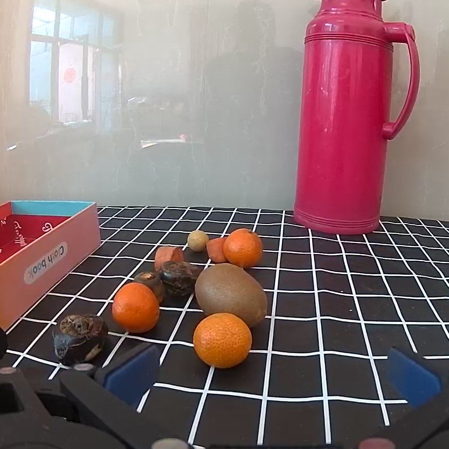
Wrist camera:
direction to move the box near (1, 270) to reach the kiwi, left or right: right
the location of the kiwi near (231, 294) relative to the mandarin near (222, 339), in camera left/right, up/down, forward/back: 0.2 cm right, 2.7 cm up and 3.5 cm forward
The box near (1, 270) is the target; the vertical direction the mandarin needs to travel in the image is up.
